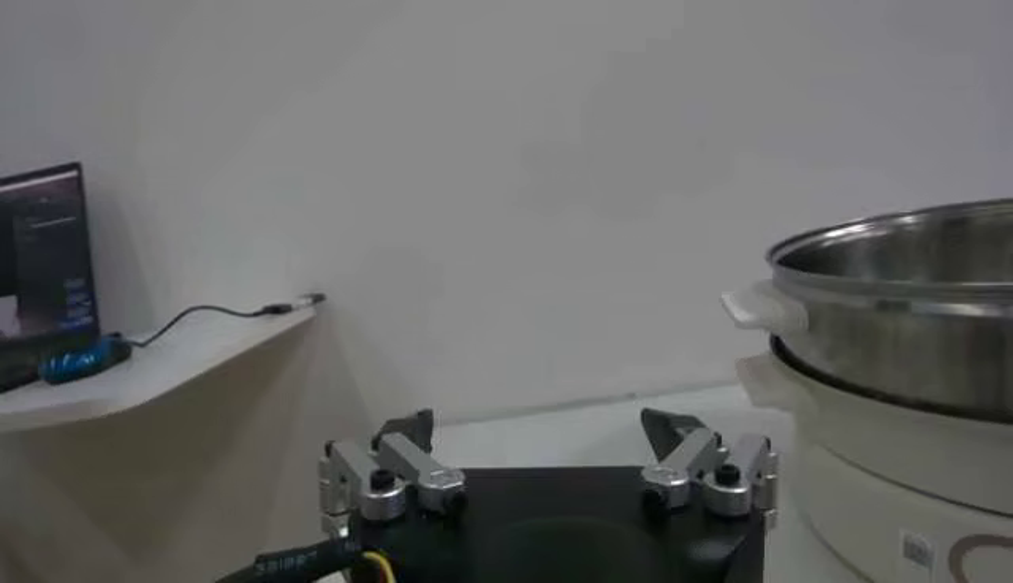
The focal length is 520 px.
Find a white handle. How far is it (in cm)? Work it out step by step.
Pixel: (762, 308)
Edges: (725, 307), (804, 307)
Span in pixels = 804 - 725 = 79 px
True span ≈ 5.1 cm
Distance = focal length · true span / span in pixels = 520 · 5.1 / 79 = 33.6 cm
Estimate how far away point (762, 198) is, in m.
0.66
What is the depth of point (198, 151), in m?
0.70
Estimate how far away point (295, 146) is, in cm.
68.7
